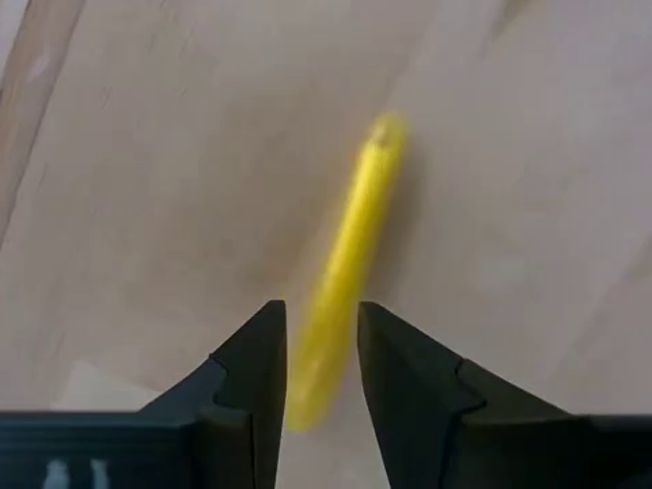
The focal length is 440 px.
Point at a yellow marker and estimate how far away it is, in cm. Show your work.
Position in the image: (347, 245)
Endpoints: (297, 430), (388, 112)
Span in pixels = √((388 − 297)² + (430 − 112)²) = 331 px
Actual span ≈ 10.0 cm
Distance from the camera = focal length × actual span / span in pixels = 440 × 10.0 / 331 = 13.3 cm
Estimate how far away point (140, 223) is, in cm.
12.2
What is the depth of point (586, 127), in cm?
12.3
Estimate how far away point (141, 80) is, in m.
0.11
